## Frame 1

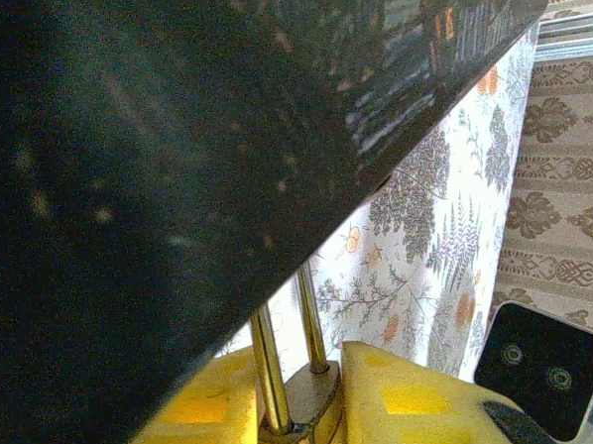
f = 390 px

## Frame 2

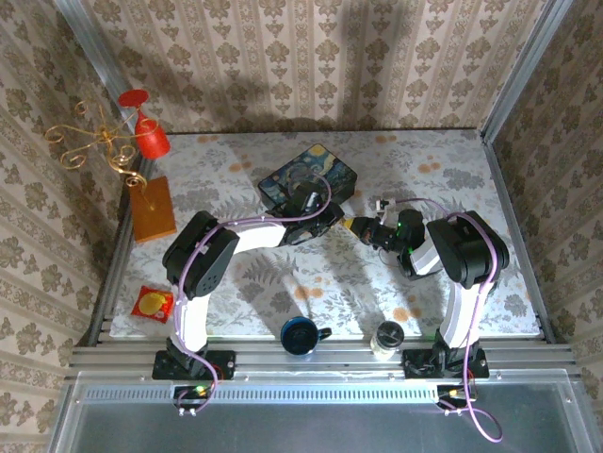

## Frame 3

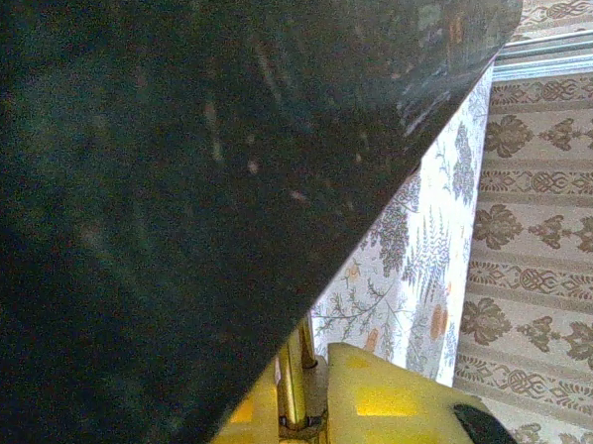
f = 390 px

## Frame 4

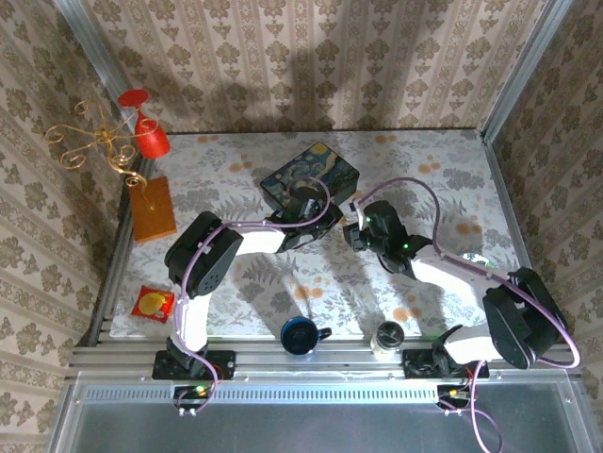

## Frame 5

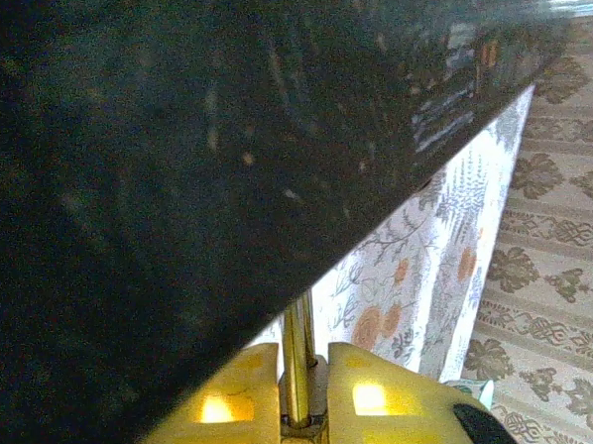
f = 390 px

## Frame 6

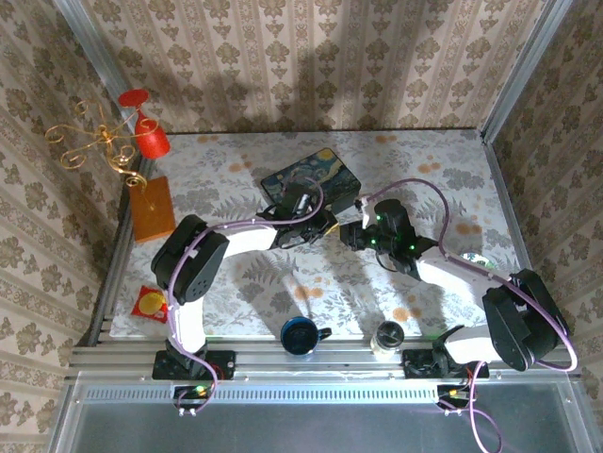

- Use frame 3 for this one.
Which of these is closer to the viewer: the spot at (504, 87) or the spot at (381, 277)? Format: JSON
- {"value": "spot at (381, 277)"}
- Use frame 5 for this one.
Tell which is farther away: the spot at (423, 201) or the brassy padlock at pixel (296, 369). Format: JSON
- {"value": "spot at (423, 201)"}
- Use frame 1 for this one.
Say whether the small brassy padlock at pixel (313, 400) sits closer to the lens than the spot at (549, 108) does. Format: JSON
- {"value": true}
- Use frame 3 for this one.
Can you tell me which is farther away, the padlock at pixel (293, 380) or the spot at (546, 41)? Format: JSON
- {"value": "spot at (546, 41)"}
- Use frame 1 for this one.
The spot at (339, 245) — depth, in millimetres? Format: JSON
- {"value_mm": 204}
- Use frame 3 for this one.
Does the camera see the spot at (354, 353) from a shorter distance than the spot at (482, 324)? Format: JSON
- {"value": true}
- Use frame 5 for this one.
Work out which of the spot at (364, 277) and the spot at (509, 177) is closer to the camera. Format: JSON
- {"value": "spot at (364, 277)"}
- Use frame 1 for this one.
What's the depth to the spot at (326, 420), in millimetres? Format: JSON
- {"value_mm": 80}
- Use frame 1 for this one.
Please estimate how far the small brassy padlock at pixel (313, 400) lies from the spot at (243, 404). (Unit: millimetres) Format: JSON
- {"value_mm": 22}
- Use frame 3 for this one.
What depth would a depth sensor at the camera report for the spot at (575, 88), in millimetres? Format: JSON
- {"value_mm": 552}
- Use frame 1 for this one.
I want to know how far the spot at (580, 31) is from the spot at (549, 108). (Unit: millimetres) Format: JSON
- {"value_mm": 104}
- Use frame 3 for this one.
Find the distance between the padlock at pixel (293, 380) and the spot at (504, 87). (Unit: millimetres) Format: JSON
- {"value_mm": 673}
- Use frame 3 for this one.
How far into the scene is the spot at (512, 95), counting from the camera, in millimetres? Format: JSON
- {"value_mm": 599}
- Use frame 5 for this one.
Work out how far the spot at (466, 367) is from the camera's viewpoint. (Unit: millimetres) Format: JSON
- {"value_mm": 588}
